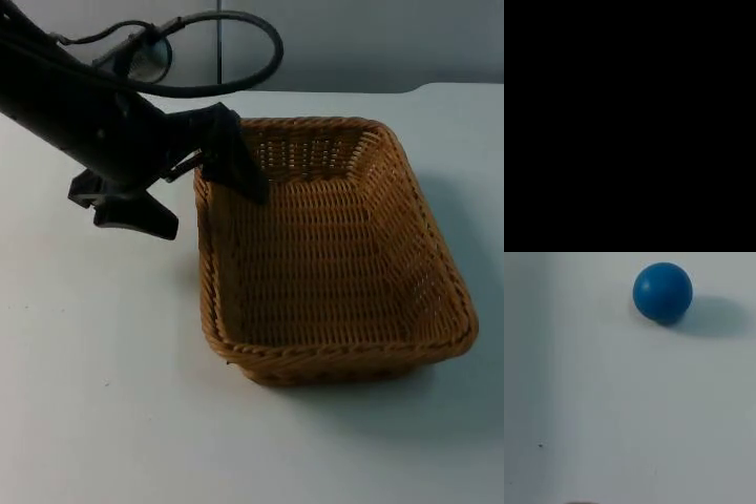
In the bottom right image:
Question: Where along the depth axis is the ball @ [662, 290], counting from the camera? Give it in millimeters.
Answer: 499 millimeters

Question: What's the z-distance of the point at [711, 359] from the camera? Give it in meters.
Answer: 0.508 meters

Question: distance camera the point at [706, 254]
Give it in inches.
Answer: 22.8 inches

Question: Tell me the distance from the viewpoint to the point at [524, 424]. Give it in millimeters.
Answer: 468 millimeters

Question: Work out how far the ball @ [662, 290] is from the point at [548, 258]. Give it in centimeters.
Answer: 12.1 centimeters

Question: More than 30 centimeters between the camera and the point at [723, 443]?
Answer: yes

